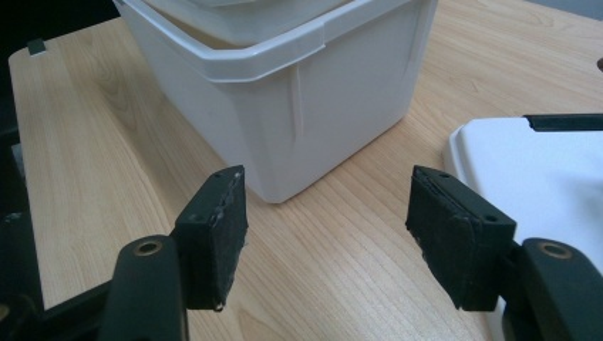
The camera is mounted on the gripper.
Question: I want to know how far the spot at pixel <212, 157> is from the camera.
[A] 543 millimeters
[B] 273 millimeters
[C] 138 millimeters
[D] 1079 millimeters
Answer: B

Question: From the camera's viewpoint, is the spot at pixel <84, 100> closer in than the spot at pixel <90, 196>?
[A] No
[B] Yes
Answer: A

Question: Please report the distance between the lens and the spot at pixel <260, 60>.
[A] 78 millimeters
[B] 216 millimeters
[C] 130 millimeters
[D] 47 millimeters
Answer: C

